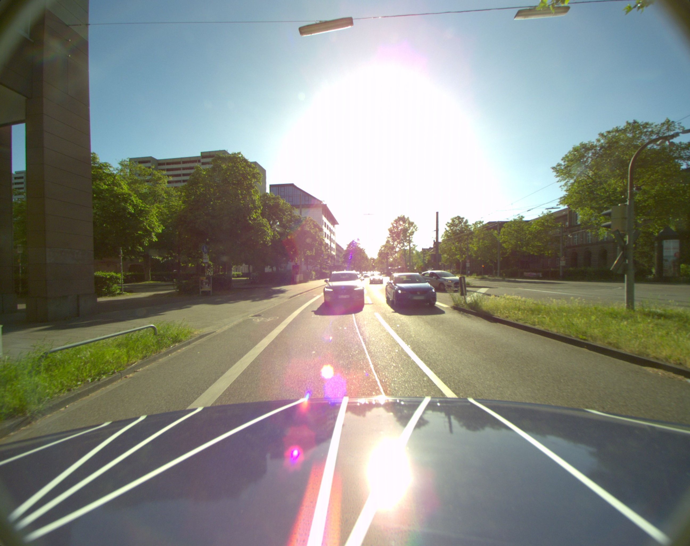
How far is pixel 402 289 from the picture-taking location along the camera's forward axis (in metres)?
10.8

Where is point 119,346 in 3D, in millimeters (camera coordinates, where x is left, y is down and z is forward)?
(4707, 1461, 5024)

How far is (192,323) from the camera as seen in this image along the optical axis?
8.29 m

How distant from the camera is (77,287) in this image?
26.5 ft

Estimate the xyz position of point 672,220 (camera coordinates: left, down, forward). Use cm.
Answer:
(-3294, -559, 2444)

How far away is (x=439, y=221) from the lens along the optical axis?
2493 cm

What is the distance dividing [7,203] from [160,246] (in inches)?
738

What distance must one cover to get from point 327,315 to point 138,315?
728cm

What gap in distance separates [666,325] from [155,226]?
2869cm

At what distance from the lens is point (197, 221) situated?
52.1 feet

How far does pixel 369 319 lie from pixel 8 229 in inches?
544

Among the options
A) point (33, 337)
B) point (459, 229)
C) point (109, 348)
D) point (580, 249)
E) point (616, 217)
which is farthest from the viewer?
point (580, 249)

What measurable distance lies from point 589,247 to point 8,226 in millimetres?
80327

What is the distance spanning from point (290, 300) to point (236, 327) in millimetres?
7184

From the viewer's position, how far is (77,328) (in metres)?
7.17

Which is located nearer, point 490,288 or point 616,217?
point 616,217

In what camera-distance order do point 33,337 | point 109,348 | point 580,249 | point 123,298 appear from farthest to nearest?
point 580,249 → point 123,298 → point 33,337 → point 109,348

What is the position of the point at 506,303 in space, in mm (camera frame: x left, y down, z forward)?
(-5311, 918, 8054)

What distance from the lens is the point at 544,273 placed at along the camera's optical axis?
39.4 metres

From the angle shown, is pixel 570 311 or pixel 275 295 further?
pixel 275 295

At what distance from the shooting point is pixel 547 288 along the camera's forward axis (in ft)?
54.7

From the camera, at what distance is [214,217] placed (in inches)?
676
